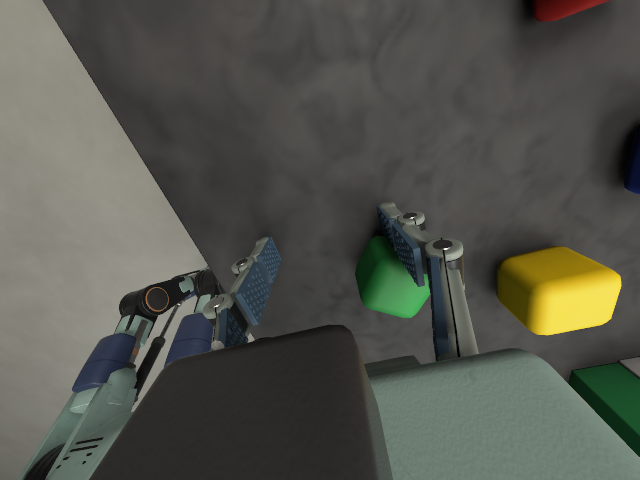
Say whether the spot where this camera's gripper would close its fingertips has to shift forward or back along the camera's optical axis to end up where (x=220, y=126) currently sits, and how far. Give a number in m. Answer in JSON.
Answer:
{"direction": "back", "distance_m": 0.018}

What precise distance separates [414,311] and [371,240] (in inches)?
2.33

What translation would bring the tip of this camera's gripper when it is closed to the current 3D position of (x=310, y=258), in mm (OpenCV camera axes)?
(-13, 14, 26)

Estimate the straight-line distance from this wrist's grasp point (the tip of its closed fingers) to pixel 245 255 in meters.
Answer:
0.075

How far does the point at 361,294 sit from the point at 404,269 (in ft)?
0.119

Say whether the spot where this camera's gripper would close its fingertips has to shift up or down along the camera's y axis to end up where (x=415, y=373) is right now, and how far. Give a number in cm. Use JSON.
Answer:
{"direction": "down", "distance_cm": 2.3}

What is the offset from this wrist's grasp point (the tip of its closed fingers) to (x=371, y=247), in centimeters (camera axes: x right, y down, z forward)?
(3.4, 0.3, 0.0)

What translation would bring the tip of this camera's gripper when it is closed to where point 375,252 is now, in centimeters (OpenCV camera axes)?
(3.5, 0.6, -1.0)

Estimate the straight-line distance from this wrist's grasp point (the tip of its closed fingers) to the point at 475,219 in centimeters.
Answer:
12.1

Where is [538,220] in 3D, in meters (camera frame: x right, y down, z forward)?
(0.175, -0.016, 0.181)

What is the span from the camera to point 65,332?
4.698 ft

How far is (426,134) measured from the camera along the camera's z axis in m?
0.155

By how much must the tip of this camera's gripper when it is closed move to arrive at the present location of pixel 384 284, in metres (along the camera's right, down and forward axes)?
(0.037, 0.027, -0.023)

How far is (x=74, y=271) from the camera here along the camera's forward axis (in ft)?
4.034

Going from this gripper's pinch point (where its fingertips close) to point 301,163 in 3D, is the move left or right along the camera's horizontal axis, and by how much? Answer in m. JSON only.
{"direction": "left", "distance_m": 0.018}

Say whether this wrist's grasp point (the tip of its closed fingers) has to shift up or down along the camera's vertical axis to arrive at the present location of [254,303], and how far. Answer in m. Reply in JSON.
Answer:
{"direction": "down", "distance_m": 0.035}

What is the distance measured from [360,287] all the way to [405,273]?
0.036 m

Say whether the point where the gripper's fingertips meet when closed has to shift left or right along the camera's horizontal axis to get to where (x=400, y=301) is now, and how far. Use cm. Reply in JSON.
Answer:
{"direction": "right", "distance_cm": 5.0}

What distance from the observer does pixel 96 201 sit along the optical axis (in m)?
1.057

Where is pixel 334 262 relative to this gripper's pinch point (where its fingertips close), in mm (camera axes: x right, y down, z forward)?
(8, 17, 28)
